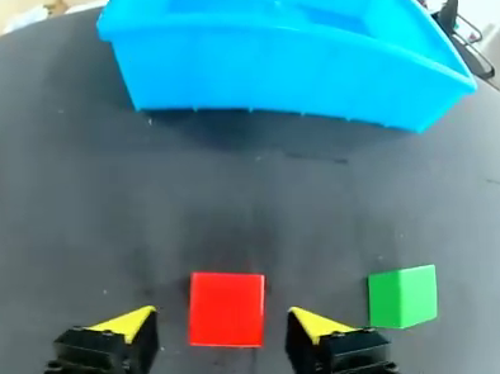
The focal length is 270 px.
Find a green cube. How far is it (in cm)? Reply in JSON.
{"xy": [404, 299], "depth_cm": 10.3}
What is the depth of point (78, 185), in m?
0.140
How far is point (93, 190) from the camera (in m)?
0.139
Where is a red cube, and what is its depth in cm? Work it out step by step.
Pixel: (226, 318)
Edge pixels: (190, 309), (263, 309)
Size in pixels = 263 - 190 = 73 px
Real size ≈ 2.9 cm
Depth = focal length · real size / size in pixels = 270 · 2.9 / 73 = 10.7 cm
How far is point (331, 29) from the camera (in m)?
0.095
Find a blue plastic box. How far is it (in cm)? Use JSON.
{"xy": [217, 20], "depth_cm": 9.4}
